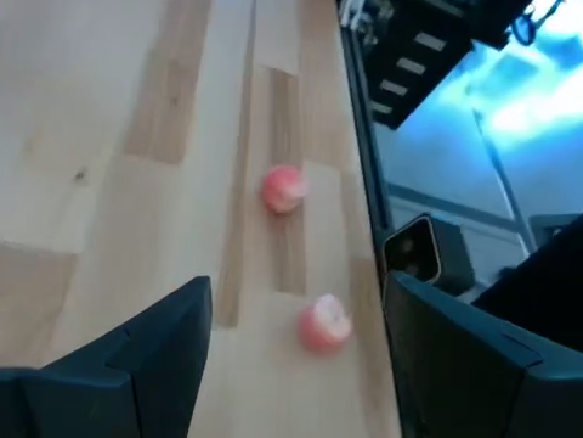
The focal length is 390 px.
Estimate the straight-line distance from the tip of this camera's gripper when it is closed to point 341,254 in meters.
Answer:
0.170

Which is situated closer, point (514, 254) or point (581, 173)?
point (514, 254)

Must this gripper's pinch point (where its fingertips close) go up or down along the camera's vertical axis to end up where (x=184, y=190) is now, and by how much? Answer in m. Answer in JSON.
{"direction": "up", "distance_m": 0.039}

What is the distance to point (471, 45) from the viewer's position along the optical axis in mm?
588

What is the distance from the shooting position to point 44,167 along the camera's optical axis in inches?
8.48

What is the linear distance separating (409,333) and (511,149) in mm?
2210

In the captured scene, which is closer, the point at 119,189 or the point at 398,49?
the point at 119,189

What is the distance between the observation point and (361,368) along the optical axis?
236 mm

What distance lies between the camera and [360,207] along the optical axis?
31.1 cm

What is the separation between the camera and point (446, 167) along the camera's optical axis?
1728mm

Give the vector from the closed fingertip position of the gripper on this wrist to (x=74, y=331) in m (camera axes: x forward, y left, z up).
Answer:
(0.069, 0.105, -0.033)

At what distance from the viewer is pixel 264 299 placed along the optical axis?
0.760ft

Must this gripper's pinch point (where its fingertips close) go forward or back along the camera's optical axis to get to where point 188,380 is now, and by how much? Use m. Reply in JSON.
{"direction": "back", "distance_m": 0.028}

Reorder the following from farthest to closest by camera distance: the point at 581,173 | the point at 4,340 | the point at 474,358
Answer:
the point at 581,173 > the point at 4,340 > the point at 474,358

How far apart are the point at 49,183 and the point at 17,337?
8.8 cm

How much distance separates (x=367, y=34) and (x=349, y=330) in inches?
18.41

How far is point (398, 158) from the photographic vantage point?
5.319 feet

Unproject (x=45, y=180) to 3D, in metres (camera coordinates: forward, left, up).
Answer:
(0.212, 0.140, 0.022)

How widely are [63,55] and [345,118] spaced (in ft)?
0.772

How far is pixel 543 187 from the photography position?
6.324 ft

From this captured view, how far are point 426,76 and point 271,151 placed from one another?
42.4cm

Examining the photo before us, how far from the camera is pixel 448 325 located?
0.252 feet

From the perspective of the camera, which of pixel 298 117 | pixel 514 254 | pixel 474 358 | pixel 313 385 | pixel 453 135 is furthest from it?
pixel 453 135

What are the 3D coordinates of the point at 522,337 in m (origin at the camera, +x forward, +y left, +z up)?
(0.070, -0.040, -0.020)

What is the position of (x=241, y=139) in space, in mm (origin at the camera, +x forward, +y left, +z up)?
(296, 39, 60)

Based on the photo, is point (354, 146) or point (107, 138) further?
point (354, 146)

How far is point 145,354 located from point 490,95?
2.549 meters
